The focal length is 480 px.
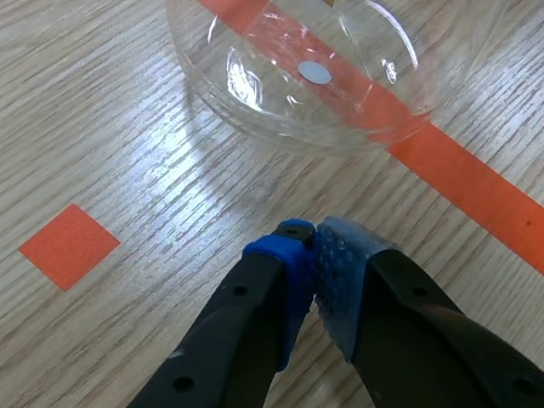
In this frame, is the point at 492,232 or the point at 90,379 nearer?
the point at 90,379

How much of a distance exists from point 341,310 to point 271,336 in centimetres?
2.2

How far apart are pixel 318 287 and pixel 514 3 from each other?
14.9cm

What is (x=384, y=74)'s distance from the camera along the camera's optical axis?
16.9 centimetres

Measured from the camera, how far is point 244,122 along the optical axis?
15.7 cm

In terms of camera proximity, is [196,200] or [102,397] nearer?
[102,397]

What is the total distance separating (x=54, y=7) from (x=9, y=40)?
0.067 ft

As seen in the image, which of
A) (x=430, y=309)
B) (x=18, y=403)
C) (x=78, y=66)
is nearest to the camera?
(x=430, y=309)

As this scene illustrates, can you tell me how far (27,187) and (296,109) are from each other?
3.42 inches

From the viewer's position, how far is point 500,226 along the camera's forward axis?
14.5 cm

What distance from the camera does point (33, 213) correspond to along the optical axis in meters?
0.139

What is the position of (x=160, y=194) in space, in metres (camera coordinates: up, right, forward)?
(0.003, -0.033, 0.144)

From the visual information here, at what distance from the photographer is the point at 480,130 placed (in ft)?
0.528

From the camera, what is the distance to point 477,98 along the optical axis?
0.548ft

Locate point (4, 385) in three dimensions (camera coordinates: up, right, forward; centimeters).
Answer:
(-4.6, -6.7, 11.8)

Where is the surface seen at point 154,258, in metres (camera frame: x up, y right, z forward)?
(-0.015, -0.033, 0.135)

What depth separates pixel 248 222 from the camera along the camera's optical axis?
14.1cm

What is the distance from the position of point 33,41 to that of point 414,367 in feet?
0.529

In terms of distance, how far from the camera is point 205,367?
0.069m

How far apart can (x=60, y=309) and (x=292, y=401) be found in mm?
66

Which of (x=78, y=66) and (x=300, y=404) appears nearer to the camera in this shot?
(x=300, y=404)

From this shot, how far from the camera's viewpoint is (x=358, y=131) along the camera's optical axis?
157mm

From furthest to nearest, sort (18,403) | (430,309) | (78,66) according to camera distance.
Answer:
(78,66) → (18,403) → (430,309)
